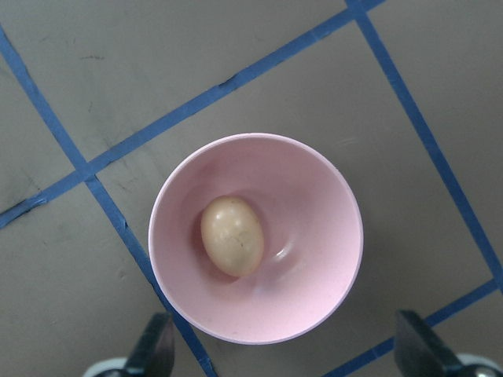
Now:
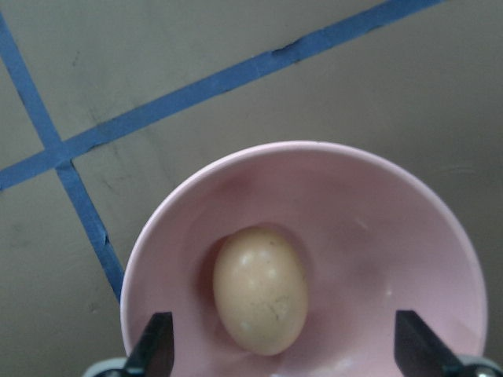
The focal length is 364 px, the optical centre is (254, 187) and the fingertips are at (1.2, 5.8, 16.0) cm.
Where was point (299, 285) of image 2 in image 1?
[255, 226]
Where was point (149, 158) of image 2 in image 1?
[148, 164]
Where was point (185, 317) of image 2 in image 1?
[188, 265]
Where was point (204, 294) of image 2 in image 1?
[198, 247]
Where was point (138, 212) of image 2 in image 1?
[145, 202]
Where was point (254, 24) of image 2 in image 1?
[204, 70]
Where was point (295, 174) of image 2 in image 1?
[242, 157]
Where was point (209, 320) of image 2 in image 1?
[204, 264]
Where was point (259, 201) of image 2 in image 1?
[223, 180]
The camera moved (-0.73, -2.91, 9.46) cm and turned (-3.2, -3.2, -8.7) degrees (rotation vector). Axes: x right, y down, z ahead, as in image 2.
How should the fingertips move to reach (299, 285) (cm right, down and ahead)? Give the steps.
In image 1: (255, 226)
Lens distortion: small
Corrected for the turn = (255, 226) rotated by (3.2, 3.2, 8.7) degrees = (271, 207)
Parallax in y = 207 - 285 = -78 px
Pixels from centre = 207 - 187 = 20 px
Depth = (focal length × move down - pixels from centre × move ahead) / parallax = (364 × (-2.91) - 20 × 9.46) / (-78) = (-1059.24 - 189.2) / (-78) = -1248.44 / (-78) = 16.0 cm
Right of the camera = (x - centre x) × depth / focal length = (299 - 254) × 16.0 / 364 = 2.0 cm
Down from the camera = (y - centre y) × depth / focal length = (285 - 187) × 16.0 / 364 = 4.3 cm
From the fingertips = (right, down, depth) - fingertips = (2.0, 4.3, 16.0) - (1.2, 5.8, 16.0) = (0.8, -1.5, 0.0) cm
Between the fingers? maybe
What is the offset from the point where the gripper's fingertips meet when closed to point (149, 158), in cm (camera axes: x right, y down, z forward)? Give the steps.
In image 1: (148, 164)
Lens distortion: small
Corrected for the turn = (148, 164) rotated by (3.2, 3.2, 8.7) degrees = (175, 130)
Parallax in y = 130 - 158 = -28 px
Pixels from centre = 130 - 187 = -57 px
Depth = (focal length × move down - pixels from centre × move ahead) / parallax = (364 × (-2.91) - (-57) × 9.46) / (-28) = (-1059.24 - (-539.22)) / (-28) = -520.02 / (-28) = 18.6 cm
Right of the camera = (x - centre x) × depth / focal length = (149 - 254) × 18.6 / 364 = -5.4 cm
Down from the camera = (y - centre y) × depth / focal length = (158 - 187) × 18.6 / 364 = -1.5 cm
From the fingertips = (right, down, depth) - fingertips = (-5.4, -1.5, 18.6) - (1.2, 5.8, 16.0) = (-6.6, -7.3, 2.6) cm
Between the fingers? no
